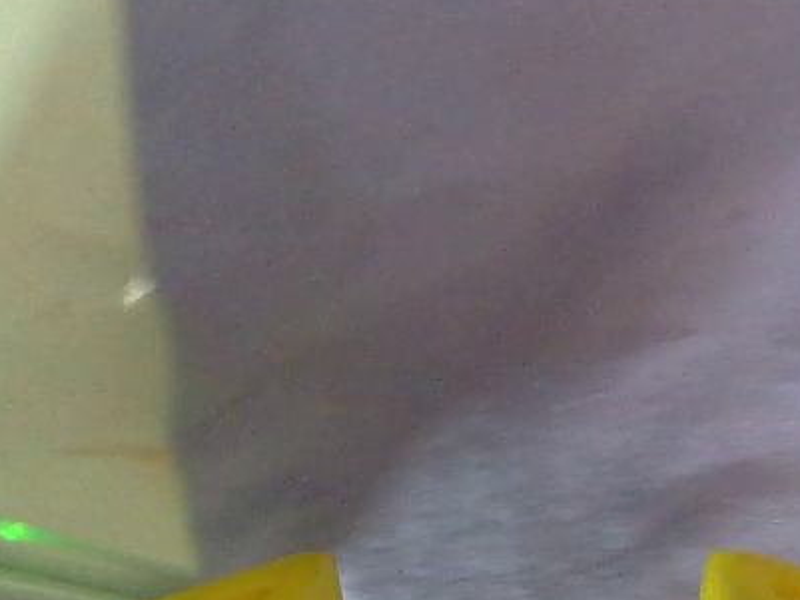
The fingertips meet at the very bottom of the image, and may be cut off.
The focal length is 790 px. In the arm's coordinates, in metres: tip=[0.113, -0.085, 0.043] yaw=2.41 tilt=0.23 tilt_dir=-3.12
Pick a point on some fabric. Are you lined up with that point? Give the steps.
Fabric: pixel (647, 198)
Going straight down, the gripper lands at: (489, 474)
Gap right in the picture ~ 0.023 m
Gap up in the picture ~ 0.042 m
Picture right, in the arm's axes = (cos(yaw), sin(yaw)) = (cos(2.41), sin(2.41)) = (-0.744, 0.668)
Picture up, in the arm's axes = (-sin(yaw), cos(yaw)) = (-0.668, -0.744)
Move = gap right * picture right + gap up * picture up = 0.023 * (-0.744, 0.668) + 0.042 * (-0.668, -0.744) = (-0.045, -0.016) m
New position = tip + move = (0.113, -0.085) + (-0.045, -0.016) = (0.068, -0.101) m
Distance to move = sqrt((-0.045)**2 + (-0.016)**2) = 0.048 m
Lined up (within 0.02 m)? 0.048 >= 0.02, so no
